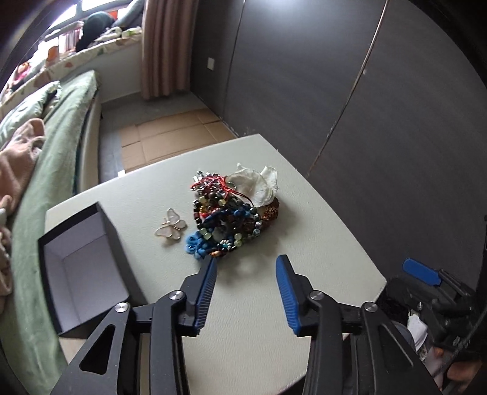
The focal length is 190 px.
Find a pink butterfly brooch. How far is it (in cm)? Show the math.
Position in the image: (172, 226)
Endpoints: (163, 221), (181, 232)
Span in pixels = sqrt((181 - 163)**2 + (232 - 221)**2) = 21 px
Actual span ~ 2.6 cm
Distance from the camera = focal length * actual span / span in pixels = 190 * 2.6 / 21 = 23.5 cm
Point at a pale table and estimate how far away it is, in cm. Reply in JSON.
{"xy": [320, 231], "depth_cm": 24.8}
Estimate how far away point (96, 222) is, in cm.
15.9
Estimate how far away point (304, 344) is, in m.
0.16
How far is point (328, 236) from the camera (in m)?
0.24
